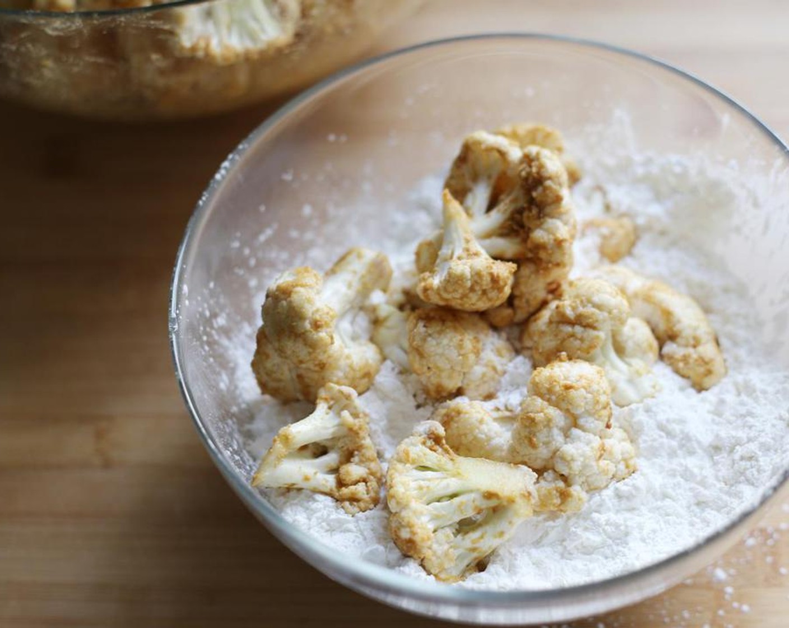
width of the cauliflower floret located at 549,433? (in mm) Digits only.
43
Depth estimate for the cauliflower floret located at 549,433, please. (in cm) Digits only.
44.2
